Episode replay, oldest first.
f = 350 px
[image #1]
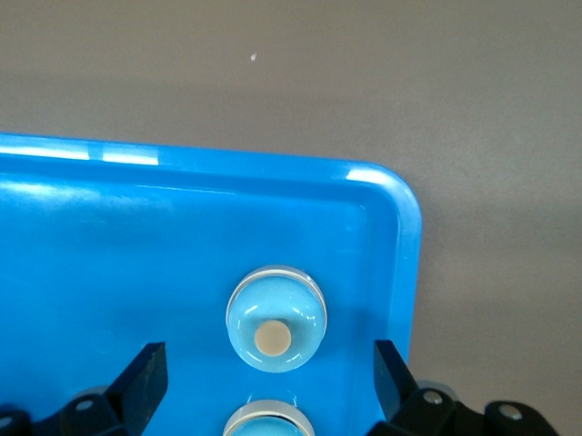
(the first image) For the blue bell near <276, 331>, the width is 5.9 centimetres.
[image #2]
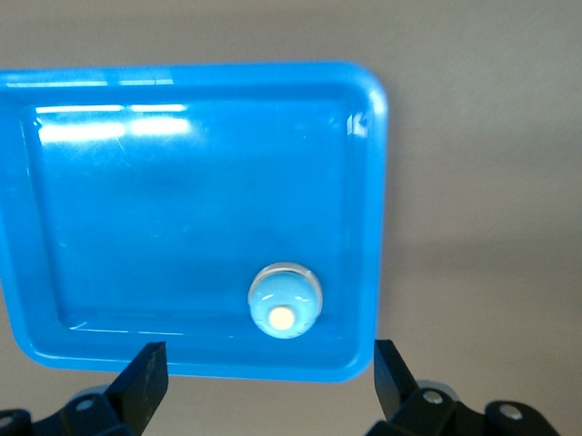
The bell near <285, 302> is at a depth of 28.5 centimetres.
